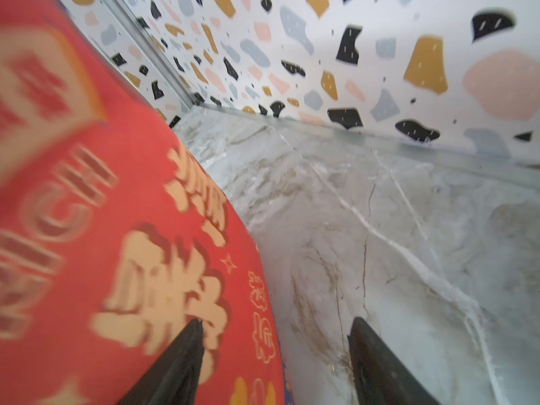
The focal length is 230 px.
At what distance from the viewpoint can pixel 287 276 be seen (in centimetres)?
24.4

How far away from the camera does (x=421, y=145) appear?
0.266m

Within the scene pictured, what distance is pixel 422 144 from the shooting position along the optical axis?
0.876 feet

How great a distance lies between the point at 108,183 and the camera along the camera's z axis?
0.104m

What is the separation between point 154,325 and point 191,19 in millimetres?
475

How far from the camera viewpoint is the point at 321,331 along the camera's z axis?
201 mm

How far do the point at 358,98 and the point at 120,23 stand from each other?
23.51 inches

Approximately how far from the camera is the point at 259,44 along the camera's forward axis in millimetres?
340

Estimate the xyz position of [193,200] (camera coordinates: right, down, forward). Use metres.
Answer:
(-0.050, -0.001, 0.150)

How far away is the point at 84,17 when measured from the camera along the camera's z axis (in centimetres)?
51.4

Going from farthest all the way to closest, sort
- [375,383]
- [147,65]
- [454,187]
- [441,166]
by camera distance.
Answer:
[147,65] → [441,166] → [454,187] → [375,383]

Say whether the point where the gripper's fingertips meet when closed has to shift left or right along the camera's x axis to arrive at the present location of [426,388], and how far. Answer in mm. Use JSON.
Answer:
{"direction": "right", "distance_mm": 104}

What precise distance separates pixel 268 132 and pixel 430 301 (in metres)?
0.327

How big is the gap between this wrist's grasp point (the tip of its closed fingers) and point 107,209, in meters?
0.088

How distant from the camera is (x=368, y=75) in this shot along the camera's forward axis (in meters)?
0.258

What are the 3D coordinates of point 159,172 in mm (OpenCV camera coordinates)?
(-63, -16, 131)

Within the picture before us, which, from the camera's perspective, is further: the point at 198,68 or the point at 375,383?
the point at 198,68

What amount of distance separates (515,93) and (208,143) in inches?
18.06

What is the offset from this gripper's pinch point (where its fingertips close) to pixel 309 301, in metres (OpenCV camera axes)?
(0.035, 0.039, 0.124)

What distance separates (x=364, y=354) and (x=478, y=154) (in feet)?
0.856

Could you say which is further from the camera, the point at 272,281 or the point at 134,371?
the point at 272,281

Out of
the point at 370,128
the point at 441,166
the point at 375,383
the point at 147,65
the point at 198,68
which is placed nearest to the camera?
the point at 375,383

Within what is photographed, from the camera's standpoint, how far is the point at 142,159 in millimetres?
124

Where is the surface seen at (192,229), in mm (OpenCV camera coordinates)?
(-47, 15, 140)

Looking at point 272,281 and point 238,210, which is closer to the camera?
point 272,281

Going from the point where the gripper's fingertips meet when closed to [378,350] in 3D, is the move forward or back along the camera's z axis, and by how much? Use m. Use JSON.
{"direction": "back", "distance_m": 0.022}

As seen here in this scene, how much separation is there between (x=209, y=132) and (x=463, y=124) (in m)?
0.450
